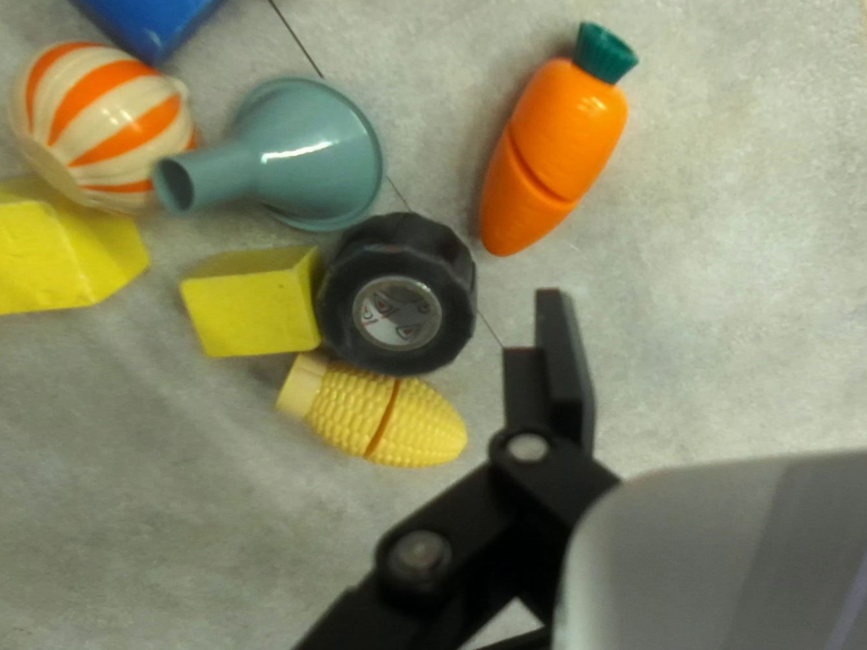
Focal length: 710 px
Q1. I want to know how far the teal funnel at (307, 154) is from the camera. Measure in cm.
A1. 22.1

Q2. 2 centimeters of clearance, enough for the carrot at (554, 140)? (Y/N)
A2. N

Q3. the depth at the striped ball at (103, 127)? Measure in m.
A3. 0.193

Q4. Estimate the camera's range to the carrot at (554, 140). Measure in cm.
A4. 21.4

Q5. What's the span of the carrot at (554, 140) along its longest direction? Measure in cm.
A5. 8.0

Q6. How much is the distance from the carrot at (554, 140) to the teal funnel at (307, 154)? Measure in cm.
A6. 7.7

